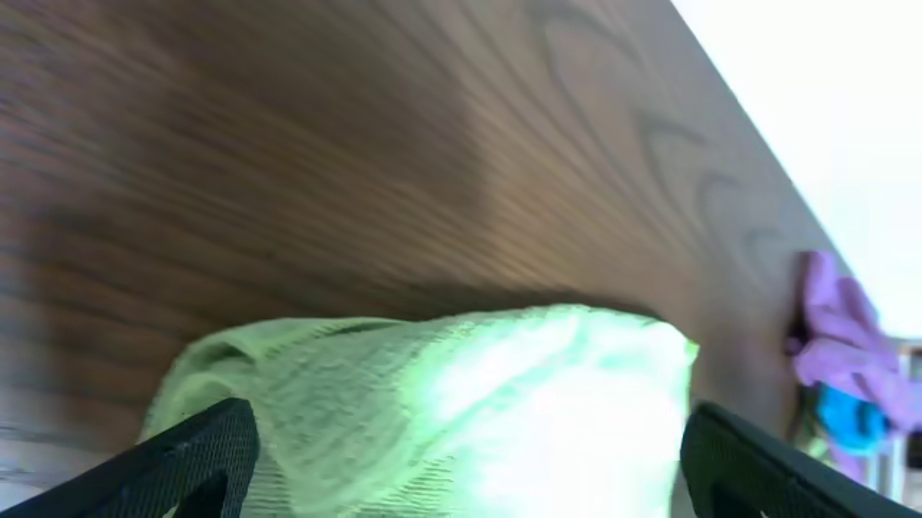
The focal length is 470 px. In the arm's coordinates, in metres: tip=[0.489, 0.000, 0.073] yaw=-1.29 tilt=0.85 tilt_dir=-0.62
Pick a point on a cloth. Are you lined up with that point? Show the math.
Cloth: at (479, 415)
Where the gripper would land if it went straight down: (300, 363)
Error right in the image: about 0.063 m
Error up in the image: about -0.024 m
Image right, in the arm's axes = (cos(yaw), sin(yaw)) = (cos(-1.29), sin(-1.29)) = (0.277, -0.961)
Image up, in the arm's axes = (-sin(yaw), cos(yaw)) = (0.961, 0.277)
Move = error right * image right + error up * image up = 0.063 * (0.277, -0.961) + (-0.024) * (0.961, 0.277) = (-0.006, -0.067) m
Target = tip + move = (0.489, 0.000) + (-0.006, -0.067) = (0.483, -0.067) m
Distance to move = sqrt((-0.006)^2 + (-0.067)^2) = 0.067 m
Lined up (within 0.02 m)? 0.067 >= 0.02, so no
